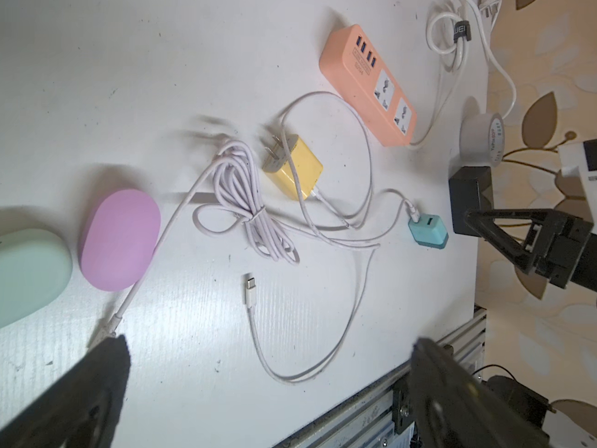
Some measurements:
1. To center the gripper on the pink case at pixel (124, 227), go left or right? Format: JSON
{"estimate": "left"}
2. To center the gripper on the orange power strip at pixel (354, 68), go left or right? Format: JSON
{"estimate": "right"}
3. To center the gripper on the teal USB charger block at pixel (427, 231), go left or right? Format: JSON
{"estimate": "right"}
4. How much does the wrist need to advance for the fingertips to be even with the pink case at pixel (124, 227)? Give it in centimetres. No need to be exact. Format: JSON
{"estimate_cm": 9}
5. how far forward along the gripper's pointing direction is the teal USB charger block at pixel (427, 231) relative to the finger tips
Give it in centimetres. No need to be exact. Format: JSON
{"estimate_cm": 30}
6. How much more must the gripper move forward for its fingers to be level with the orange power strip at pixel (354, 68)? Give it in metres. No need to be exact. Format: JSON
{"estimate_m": 0.27}
